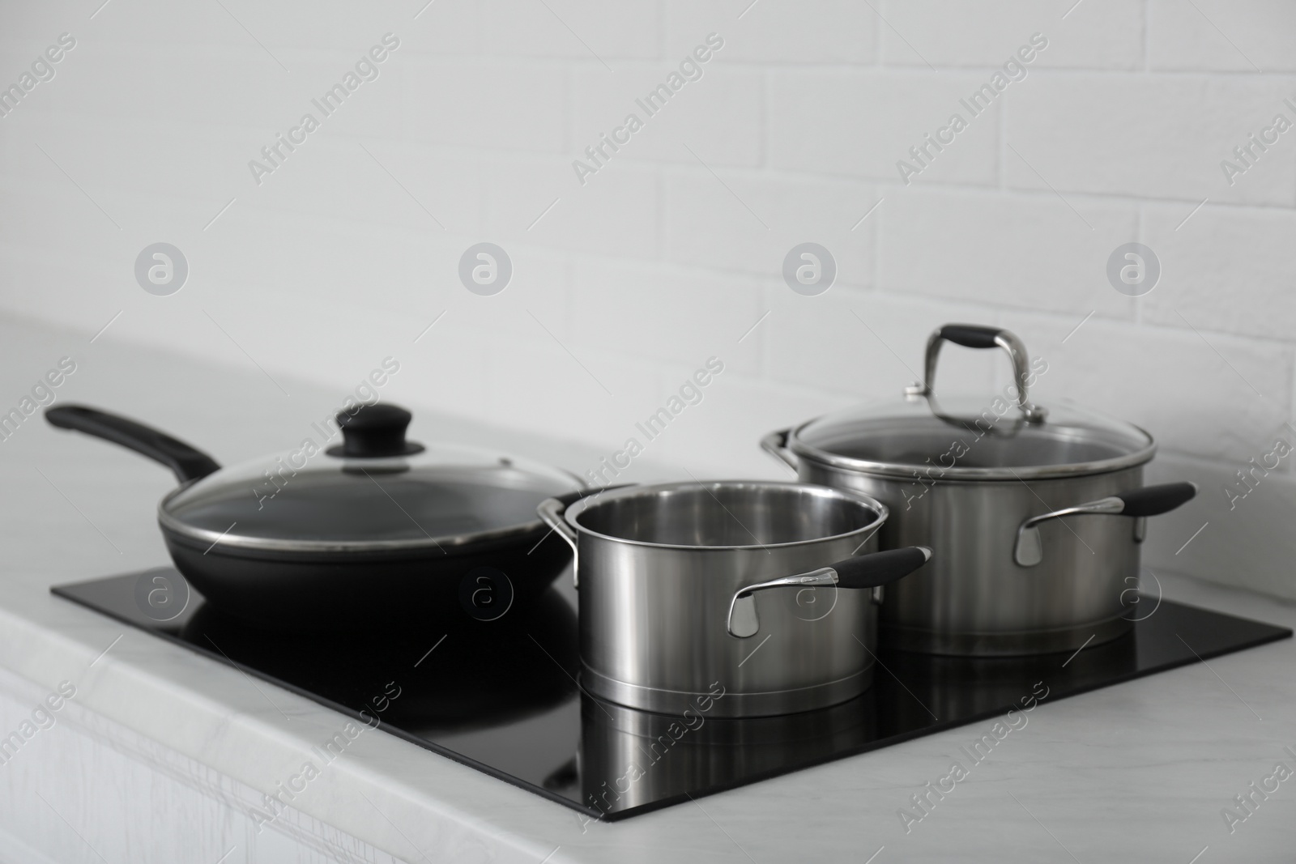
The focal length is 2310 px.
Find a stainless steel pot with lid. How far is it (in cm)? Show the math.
Position in the image: (995, 507)
Opposite edges: (823, 417), (1134, 585)
Span in pixels = sqrt((1134 - 823)^2 + (585 - 417)^2) = 353 px
Physical span: about 22.3 cm
Distance from the camera = focal length * physical span / span in pixels = 2310 * 22.3 / 353 = 145.9 cm
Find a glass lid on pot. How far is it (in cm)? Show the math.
Position in the image: (366, 494)
Opposite edges: (159, 509), (580, 482)
Span in pixels = sqrt((580 - 159)^2 + (509 - 482)^2) = 422 px
Physical span: about 27.8 cm
Distance from the camera = focal length * physical span / span in pixels = 2310 * 27.8 / 422 = 152.2 cm
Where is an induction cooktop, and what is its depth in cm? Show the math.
Position in the image: (596, 740)
Opposite edges: (61, 595), (1286, 631)
Span in pixels = sqrt((1286 - 61)^2 + (631 - 595)^2) = 1226 px
Physical span: about 74.1 cm
Distance from the camera = focal length * physical span / span in pixels = 2310 * 74.1 / 1226 = 139.6 cm
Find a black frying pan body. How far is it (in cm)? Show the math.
Position in the image: (337, 572)
Opposite edges: (45, 417), (531, 600)
Span in pixels = sqrt((531 - 45)^2 + (600 - 417)^2) = 519 px
Physical span: about 33.3 cm
Distance from the camera = focal length * physical span / span in pixels = 2310 * 33.3 / 519 = 148.2 cm
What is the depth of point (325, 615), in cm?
147.6
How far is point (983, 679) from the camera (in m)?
1.42
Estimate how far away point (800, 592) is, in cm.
132.9
